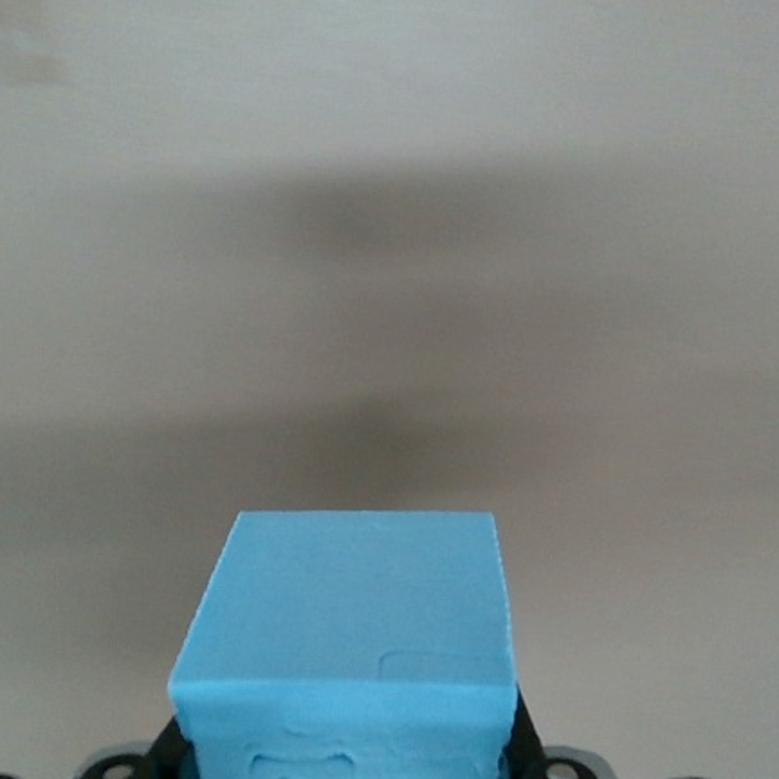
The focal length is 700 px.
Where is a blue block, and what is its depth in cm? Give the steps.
Location: (343, 686)
Opposite edges: (170, 688), (516, 688)
Apparent size = 516 − 170 = 346 px
True size ≈ 5.8 cm
Distance from the camera = focal length × true size / apparent size = 700 × 5.8 / 346 = 11.7 cm
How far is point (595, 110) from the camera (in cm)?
25.7
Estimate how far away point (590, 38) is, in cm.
24.6
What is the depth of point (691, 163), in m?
0.267
